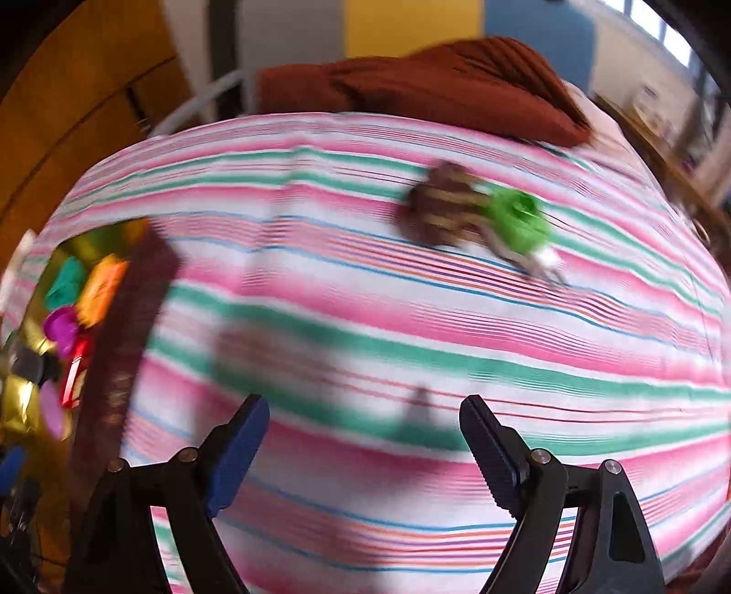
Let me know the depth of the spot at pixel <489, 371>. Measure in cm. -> The depth is 15.8 centimetres.
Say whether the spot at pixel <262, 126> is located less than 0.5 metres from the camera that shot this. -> Yes
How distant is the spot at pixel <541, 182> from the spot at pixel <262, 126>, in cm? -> Around 35.7 centimetres.
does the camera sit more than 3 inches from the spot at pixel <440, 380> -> Yes
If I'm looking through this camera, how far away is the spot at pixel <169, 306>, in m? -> It's roughly 0.183 metres from the lens.
